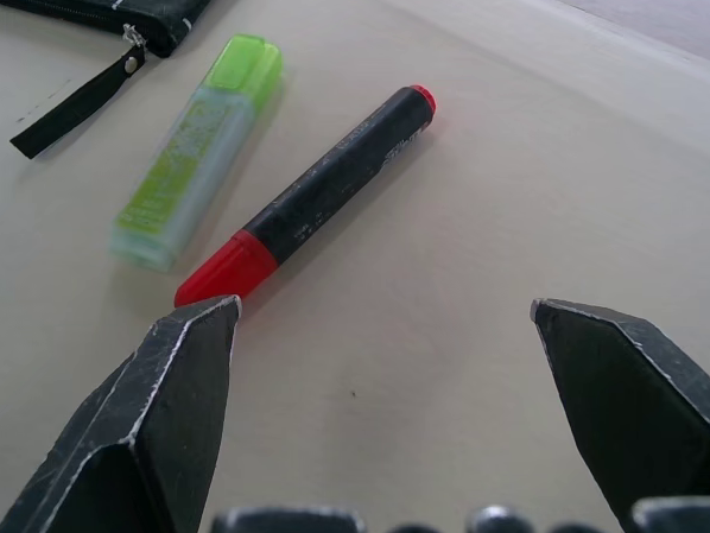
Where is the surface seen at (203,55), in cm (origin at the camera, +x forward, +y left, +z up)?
(21.3, 7.0, 9.8)

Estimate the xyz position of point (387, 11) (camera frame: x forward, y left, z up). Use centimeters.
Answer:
(22.3, -1.6, 12.3)

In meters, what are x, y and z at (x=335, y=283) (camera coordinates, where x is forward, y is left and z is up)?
(0.168, 0.007, -0.006)

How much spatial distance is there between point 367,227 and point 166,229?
2.84 inches

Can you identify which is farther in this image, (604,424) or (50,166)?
(50,166)

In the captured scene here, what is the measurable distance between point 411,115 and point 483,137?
3.4cm

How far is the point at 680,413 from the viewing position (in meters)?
0.061

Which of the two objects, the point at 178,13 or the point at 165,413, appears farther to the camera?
the point at 178,13

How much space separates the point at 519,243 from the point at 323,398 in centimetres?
8.9

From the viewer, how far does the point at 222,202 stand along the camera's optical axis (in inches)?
7.05

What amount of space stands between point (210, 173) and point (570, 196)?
13.7cm

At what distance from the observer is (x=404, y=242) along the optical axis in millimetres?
175

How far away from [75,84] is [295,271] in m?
0.136

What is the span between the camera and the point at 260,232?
0.158 m

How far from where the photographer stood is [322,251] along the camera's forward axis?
174 mm

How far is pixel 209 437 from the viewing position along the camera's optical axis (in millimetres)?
81

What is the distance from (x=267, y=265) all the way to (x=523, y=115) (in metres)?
0.124

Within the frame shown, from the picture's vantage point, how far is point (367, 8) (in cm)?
22.4

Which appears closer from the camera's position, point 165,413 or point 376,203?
point 165,413

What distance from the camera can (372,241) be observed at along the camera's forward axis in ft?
0.575

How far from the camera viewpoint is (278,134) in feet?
0.635
